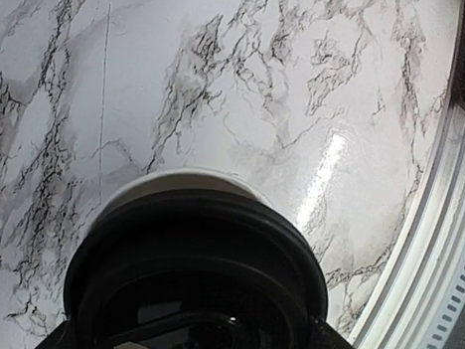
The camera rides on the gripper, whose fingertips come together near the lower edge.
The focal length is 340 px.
(1) How close are the fingertips to the black lid @ (199, 288), distance-wise?
(1) 0.9 inches
(2) 1.3 inches
Solution: 1
